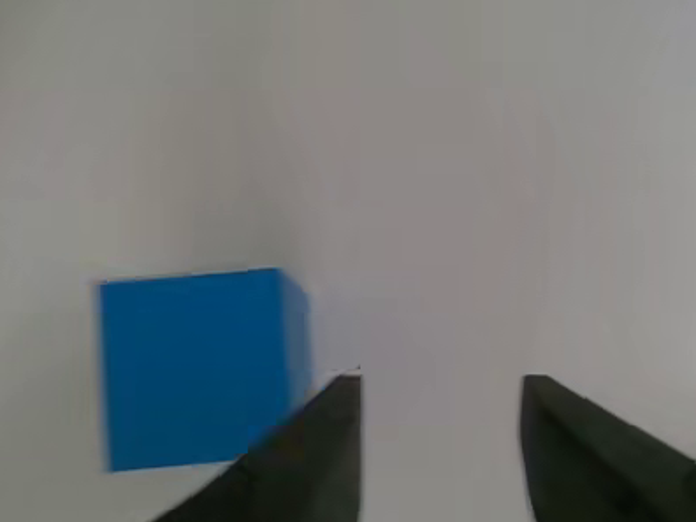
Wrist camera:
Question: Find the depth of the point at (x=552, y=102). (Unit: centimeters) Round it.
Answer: The camera is 23 cm from the point at (x=552, y=102).

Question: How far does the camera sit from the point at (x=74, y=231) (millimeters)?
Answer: About 214 mm from the camera.

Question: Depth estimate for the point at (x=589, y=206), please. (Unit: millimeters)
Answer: Approximately 223 mm.

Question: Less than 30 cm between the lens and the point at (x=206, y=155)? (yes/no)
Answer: Yes

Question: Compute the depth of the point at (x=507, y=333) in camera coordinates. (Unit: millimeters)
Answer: Roughly 216 mm from the viewpoint.

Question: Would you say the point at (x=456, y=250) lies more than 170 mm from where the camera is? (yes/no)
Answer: Yes

